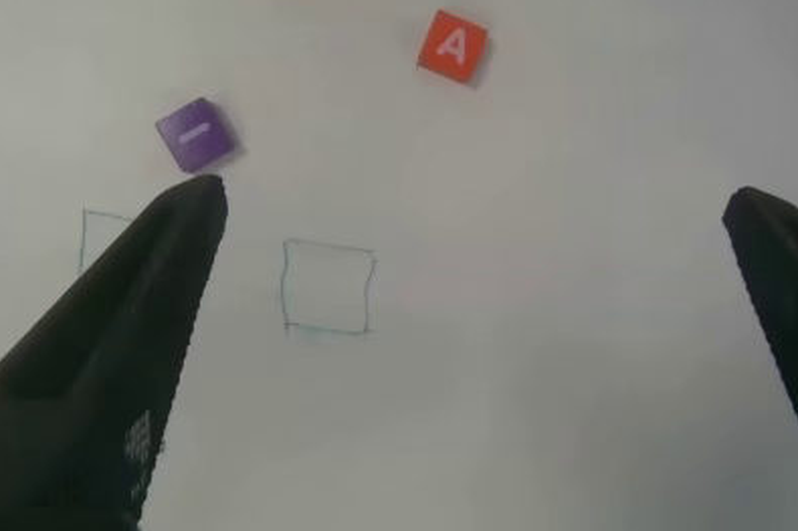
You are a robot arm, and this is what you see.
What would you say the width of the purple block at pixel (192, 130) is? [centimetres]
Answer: around 3.1cm
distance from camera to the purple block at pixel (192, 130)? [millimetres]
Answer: around 346mm
